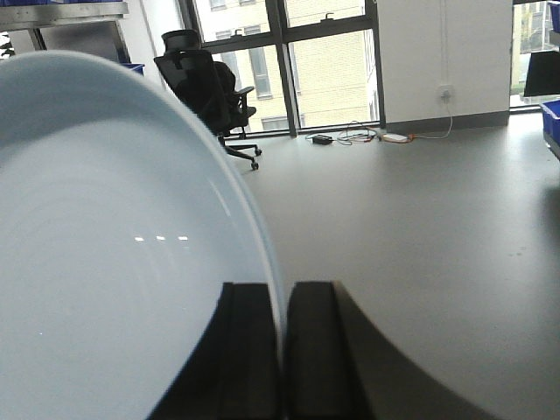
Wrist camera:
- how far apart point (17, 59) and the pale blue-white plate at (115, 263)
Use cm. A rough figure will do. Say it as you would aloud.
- seven centimetres
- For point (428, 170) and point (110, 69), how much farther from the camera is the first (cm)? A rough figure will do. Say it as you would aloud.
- two hundred sixty-three centimetres
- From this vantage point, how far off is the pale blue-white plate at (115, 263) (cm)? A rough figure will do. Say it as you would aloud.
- fifteen centimetres
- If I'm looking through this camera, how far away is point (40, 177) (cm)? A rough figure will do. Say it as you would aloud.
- sixteen centimetres
